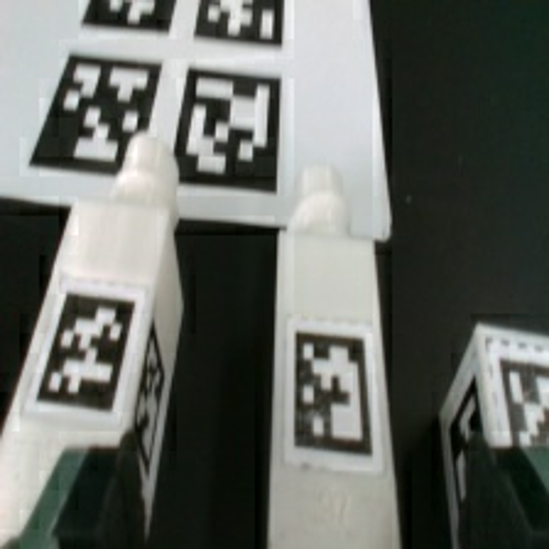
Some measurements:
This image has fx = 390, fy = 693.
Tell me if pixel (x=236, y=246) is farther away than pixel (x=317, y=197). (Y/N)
Y
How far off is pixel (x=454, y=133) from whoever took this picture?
~7.6 inches
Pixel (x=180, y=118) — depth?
~7.4 inches
